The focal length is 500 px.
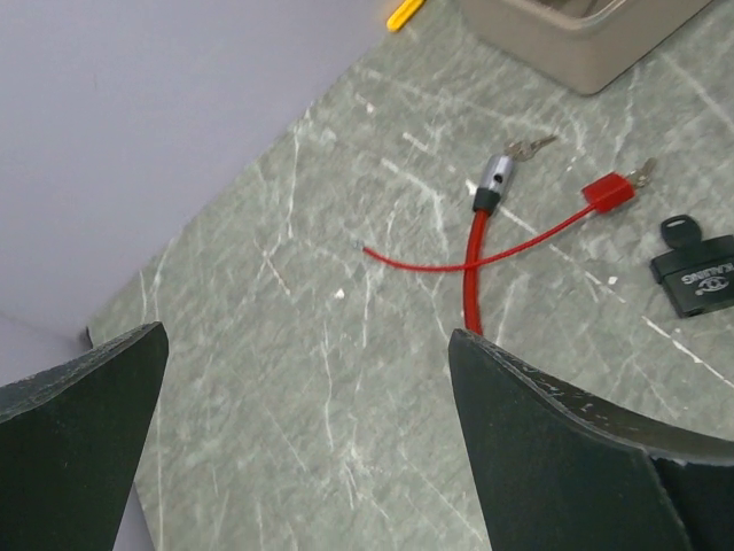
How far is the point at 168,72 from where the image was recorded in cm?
55.9

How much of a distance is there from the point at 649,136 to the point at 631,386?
0.23 metres

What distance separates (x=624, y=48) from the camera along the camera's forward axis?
46.8 centimetres

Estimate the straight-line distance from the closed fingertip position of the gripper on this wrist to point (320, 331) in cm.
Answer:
38.5

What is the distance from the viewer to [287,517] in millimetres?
461

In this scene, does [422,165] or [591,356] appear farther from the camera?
[422,165]

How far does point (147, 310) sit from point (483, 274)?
449 millimetres

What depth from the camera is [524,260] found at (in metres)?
0.47

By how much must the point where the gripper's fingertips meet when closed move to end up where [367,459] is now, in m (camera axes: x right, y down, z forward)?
(0.018, 0.150, 0.305)

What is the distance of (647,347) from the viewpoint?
1.321ft

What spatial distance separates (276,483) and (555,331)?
0.30 m

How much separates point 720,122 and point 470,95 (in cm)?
23.7

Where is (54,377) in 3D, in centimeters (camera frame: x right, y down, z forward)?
(-6.2, 2.0, 9.3)

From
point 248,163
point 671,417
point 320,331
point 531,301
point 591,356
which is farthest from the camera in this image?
point 248,163

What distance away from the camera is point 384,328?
0.50 metres

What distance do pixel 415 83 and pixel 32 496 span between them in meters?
0.62

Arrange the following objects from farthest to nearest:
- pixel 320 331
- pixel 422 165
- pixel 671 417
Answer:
pixel 422 165
pixel 320 331
pixel 671 417

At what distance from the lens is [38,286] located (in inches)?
24.58

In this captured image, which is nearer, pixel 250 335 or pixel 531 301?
pixel 531 301

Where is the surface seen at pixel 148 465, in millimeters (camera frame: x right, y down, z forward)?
(-253, 220, 550)

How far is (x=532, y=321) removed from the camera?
44.6cm

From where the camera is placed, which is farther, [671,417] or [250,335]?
[250,335]

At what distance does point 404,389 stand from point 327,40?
0.46 m

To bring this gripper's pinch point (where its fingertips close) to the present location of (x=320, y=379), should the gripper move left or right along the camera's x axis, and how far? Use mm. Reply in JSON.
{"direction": "left", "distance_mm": 30}

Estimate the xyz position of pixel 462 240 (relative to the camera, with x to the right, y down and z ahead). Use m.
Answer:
(0.095, -0.035, 0.506)

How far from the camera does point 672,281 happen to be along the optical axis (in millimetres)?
392

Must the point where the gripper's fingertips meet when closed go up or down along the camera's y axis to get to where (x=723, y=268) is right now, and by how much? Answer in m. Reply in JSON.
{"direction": "up", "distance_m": 0.024}
